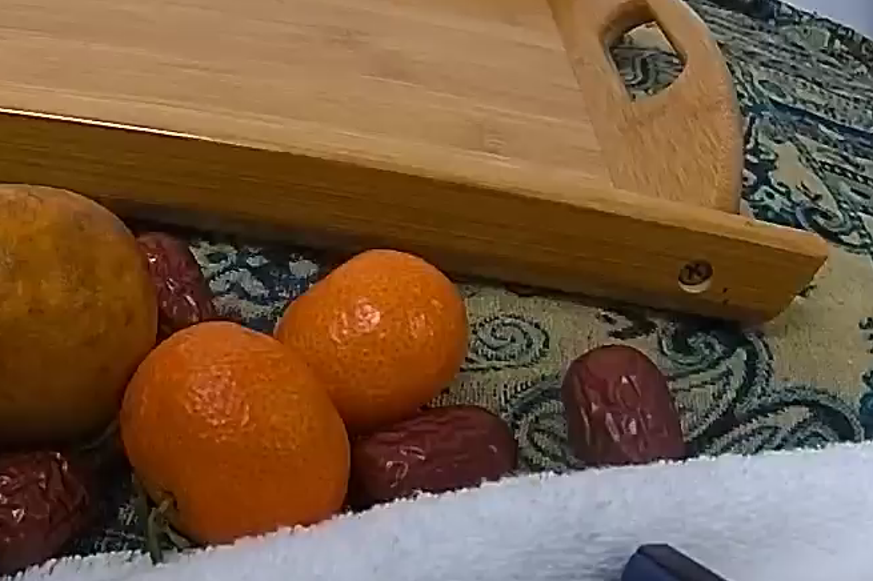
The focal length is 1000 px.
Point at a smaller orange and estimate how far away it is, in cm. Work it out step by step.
Position in the image: (383, 327)
Opposite edges: (333, 271), (433, 396)
Apparent size = √((433 − 333)² + (396 − 271)²) = 160 px
Physical size ≈ 3.0 cm
Depth = focal length × physical size ÷ apparent size = 1000 × 3.0 ÷ 160 = 18.8 cm
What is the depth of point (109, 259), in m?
0.165
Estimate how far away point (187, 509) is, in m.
0.155
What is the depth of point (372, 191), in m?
0.216
